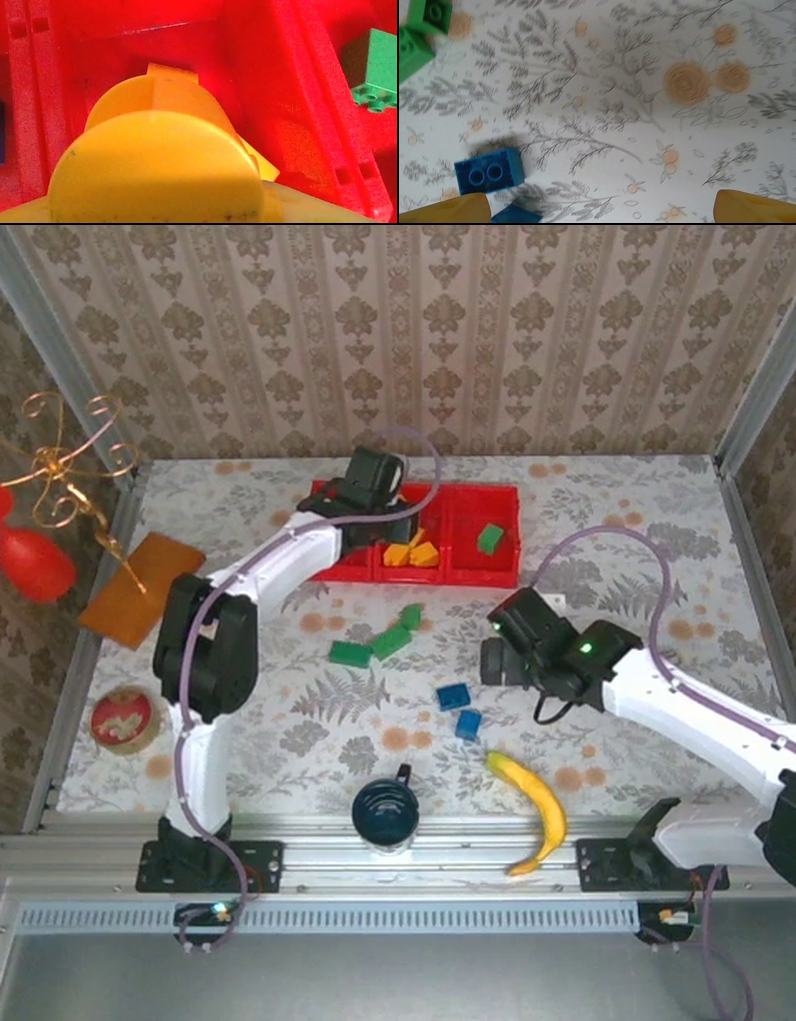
The gap from the gripper tips to the yellow brick at 155,172 is around 4 cm.
